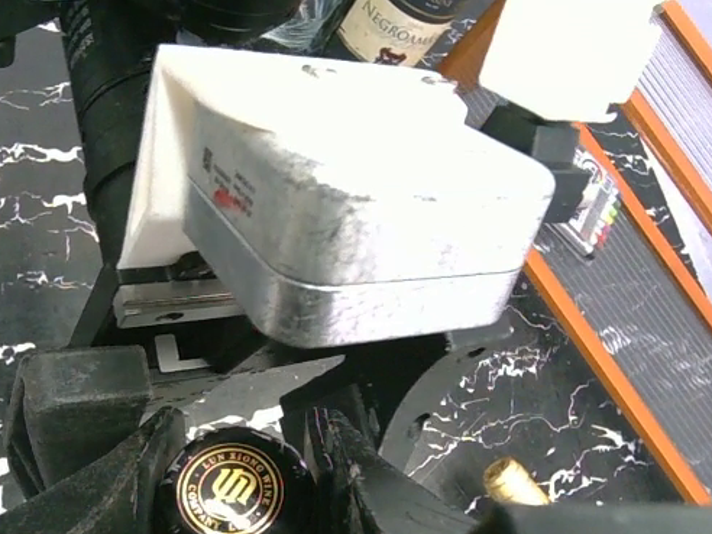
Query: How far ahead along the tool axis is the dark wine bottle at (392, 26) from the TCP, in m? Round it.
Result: 0.35 m
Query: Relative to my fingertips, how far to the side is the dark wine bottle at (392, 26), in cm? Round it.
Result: 9 cm right
